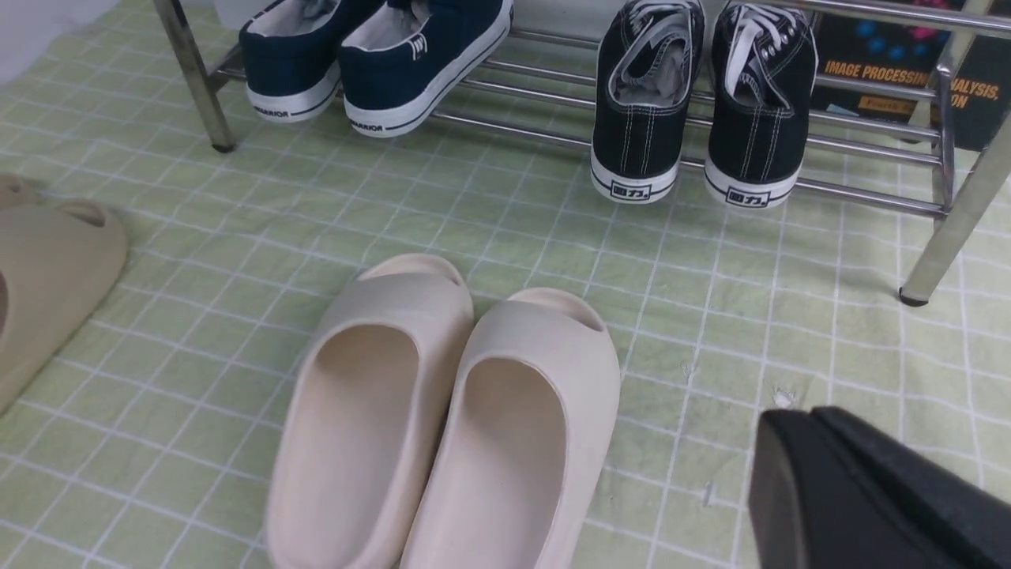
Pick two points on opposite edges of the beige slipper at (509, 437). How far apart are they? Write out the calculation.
True size ≈ 10.4 cm
Opposite edges: (447, 419), (602, 466)
Size in the image = √((602 − 447)² + (466 − 419)²) = 162 px
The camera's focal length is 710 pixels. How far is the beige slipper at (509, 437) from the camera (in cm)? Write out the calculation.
Distance from the camera = focal length × true size ÷ size in the image = 710 × 10.4 ÷ 162 = 45.6 cm
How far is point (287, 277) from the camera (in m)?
0.616
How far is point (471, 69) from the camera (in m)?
0.674
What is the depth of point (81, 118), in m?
0.786
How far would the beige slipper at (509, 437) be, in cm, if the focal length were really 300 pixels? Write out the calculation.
Distance from the camera = focal length × true size ÷ size in the image = 300 × 10.4 ÷ 162 = 19.3 cm
